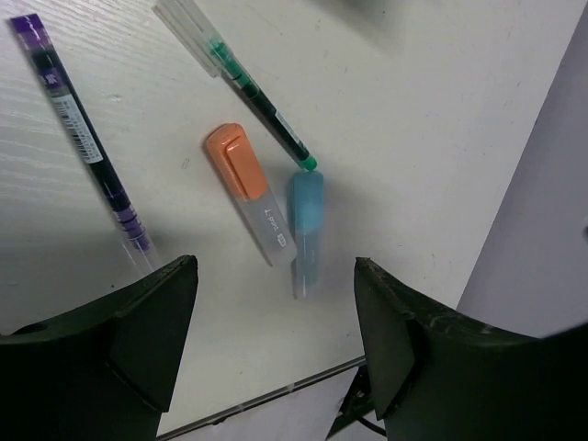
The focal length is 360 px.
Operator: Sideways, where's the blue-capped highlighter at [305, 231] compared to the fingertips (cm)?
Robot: 1.8 cm right.
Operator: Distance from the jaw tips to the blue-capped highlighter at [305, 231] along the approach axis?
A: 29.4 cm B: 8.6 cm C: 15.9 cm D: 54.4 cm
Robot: B
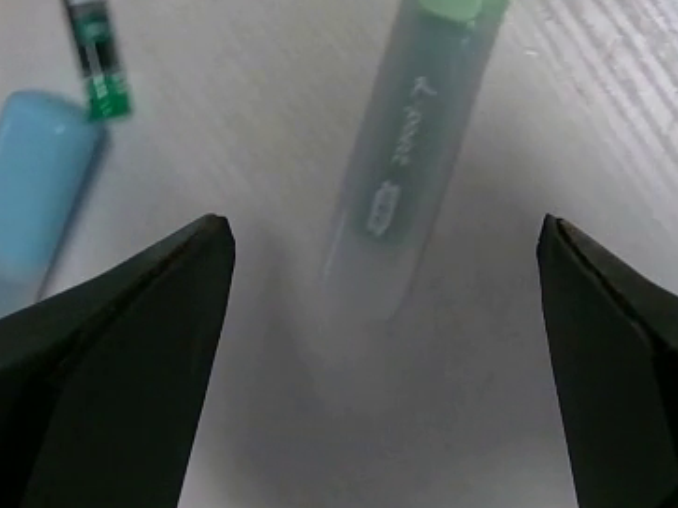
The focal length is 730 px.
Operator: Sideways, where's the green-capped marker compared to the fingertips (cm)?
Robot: 1.0 cm right.
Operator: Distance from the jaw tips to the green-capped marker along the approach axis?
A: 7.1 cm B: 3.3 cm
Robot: B
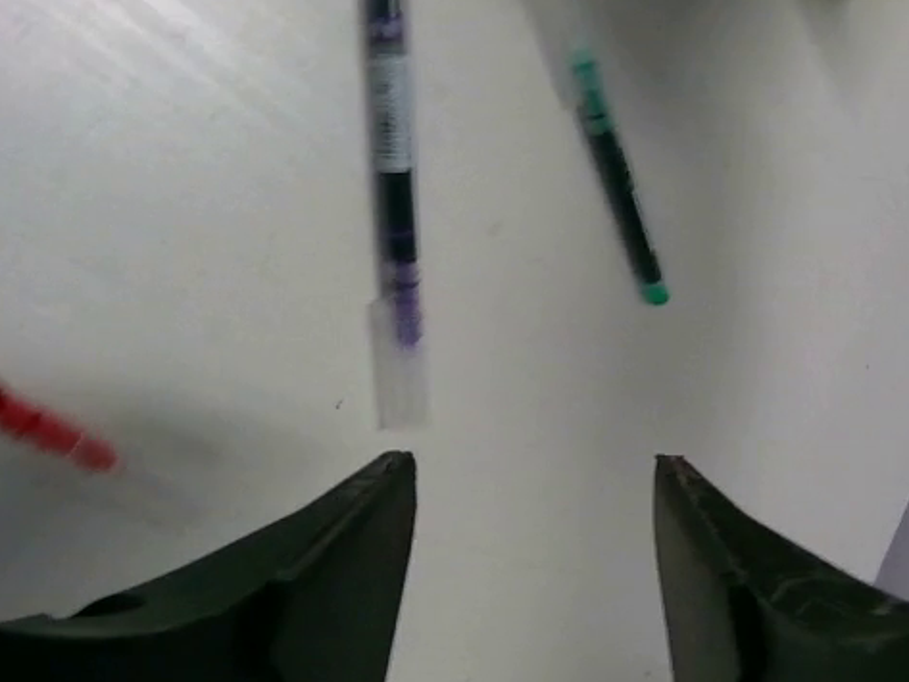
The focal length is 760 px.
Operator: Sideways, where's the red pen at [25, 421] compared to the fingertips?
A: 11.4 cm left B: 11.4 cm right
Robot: A
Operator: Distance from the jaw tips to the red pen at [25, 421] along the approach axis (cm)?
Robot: 1.7 cm.
